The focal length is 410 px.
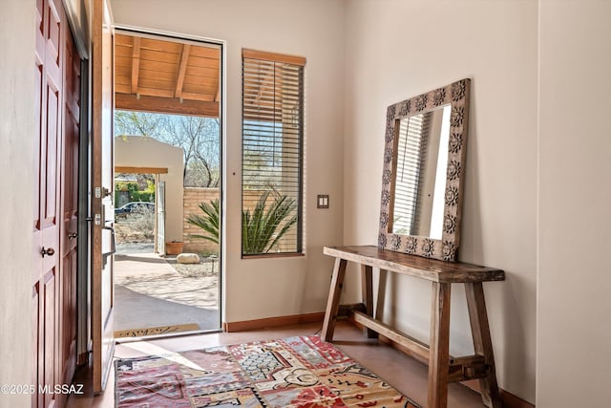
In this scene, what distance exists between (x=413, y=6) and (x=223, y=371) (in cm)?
284

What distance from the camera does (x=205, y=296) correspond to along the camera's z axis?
521cm

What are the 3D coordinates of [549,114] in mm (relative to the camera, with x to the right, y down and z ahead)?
(957, -352, 1596)

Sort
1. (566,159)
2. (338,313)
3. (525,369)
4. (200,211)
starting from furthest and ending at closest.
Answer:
(200,211) → (338,313) → (525,369) → (566,159)

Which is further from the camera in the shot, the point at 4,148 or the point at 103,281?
the point at 103,281

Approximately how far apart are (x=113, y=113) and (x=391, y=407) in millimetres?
2669

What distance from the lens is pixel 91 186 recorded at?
2422mm

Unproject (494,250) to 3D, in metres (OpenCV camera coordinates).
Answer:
(1.04, 0.26, 2.25)

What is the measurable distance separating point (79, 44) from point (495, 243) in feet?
8.83

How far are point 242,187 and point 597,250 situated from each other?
8.73 feet

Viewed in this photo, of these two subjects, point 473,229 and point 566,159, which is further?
point 473,229

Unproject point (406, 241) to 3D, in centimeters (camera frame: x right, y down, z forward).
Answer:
(71, 26, 286)

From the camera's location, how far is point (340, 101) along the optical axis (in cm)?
386

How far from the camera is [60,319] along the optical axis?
203cm

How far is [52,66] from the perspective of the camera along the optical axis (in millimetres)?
1735

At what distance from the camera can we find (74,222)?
8.16 feet

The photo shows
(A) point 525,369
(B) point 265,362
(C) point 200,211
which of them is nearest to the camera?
(A) point 525,369

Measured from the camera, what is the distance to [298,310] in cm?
369

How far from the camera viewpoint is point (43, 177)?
158 cm

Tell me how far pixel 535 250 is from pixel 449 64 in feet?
4.22

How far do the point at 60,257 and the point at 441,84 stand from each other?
2.43m

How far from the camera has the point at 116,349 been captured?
3.02 meters
